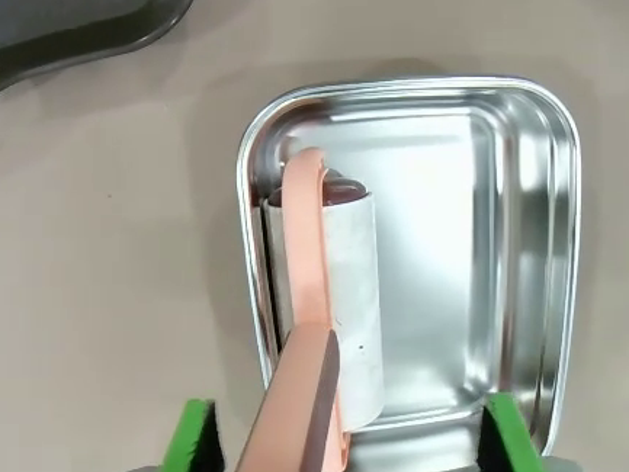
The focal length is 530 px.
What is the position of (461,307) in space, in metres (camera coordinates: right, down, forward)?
(0.073, 0.035, 0.256)

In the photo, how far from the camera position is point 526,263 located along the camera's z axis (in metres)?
0.231

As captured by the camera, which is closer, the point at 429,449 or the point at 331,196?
the point at 331,196

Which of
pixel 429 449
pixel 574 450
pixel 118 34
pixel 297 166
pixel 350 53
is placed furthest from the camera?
pixel 574 450

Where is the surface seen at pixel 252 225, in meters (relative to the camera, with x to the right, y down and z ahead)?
(-0.022, -0.004, 0.185)

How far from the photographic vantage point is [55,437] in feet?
0.884

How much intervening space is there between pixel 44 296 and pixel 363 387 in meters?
0.167

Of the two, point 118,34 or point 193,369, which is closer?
point 118,34

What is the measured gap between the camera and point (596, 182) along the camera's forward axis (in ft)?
0.800

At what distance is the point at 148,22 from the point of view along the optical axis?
0.199 meters

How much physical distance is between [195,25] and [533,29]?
0.514ft

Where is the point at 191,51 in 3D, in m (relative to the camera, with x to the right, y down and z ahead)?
(-0.056, -0.083, 0.223)

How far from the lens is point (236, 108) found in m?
0.230

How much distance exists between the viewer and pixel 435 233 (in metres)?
0.246

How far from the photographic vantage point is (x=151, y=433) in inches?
10.63

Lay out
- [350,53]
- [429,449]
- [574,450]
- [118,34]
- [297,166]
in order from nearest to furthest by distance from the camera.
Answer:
[297,166]
[118,34]
[350,53]
[429,449]
[574,450]

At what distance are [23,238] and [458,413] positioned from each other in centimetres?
24.5

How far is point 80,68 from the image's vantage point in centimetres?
22.3

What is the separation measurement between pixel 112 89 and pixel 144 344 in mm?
127

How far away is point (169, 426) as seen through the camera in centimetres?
26.9

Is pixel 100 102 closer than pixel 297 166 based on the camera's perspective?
No

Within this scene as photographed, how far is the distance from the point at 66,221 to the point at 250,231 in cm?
11.4

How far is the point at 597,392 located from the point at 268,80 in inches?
10.03
